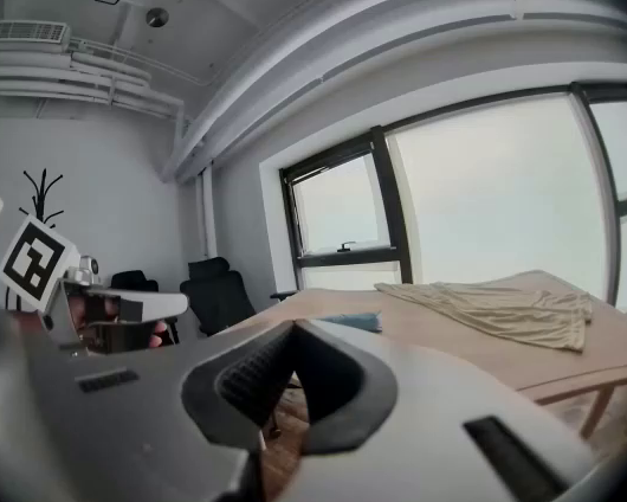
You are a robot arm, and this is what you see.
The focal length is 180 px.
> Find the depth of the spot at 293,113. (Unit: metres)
roughly 1.127m
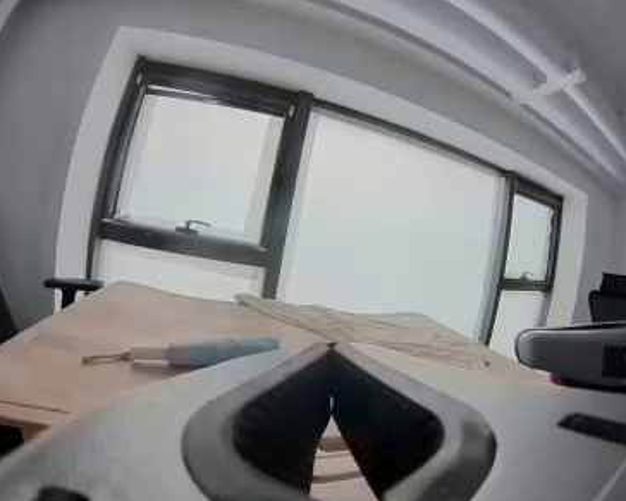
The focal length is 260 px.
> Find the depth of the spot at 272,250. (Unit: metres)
roughly 1.320m
